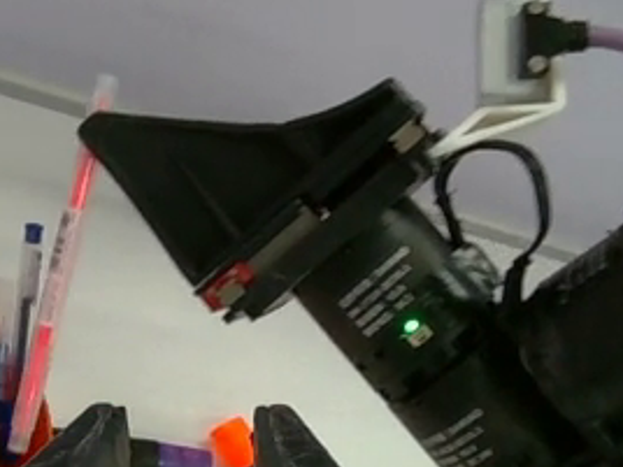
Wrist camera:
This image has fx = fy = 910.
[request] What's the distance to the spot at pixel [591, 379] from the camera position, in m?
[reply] 0.279m
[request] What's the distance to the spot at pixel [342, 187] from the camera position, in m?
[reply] 0.314m
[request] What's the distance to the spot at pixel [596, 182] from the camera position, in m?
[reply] 0.850m
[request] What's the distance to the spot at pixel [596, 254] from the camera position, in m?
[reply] 0.281m
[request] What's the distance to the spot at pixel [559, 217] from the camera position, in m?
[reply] 0.876m
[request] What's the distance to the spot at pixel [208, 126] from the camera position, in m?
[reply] 0.335m
